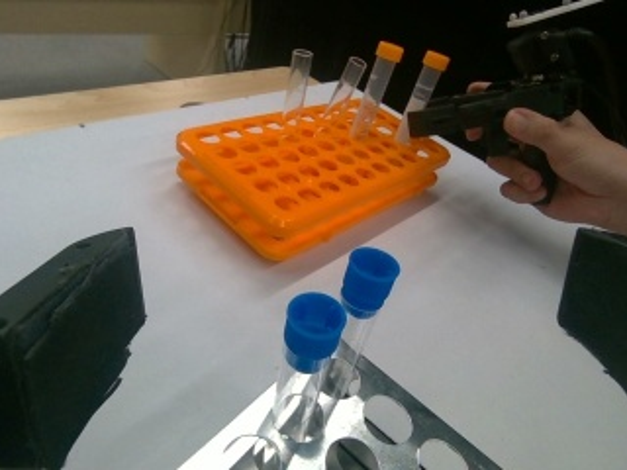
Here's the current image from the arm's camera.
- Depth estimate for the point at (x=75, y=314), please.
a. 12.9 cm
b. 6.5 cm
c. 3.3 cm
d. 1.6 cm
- b. 6.5 cm
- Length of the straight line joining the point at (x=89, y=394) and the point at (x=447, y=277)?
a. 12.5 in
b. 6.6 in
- a. 12.5 in
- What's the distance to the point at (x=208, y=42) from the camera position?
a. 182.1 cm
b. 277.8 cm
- a. 182.1 cm
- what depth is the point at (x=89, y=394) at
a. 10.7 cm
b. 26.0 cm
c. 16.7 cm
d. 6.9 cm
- d. 6.9 cm
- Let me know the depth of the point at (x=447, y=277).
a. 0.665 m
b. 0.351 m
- b. 0.351 m
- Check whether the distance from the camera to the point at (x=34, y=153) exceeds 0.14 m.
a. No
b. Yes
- b. Yes
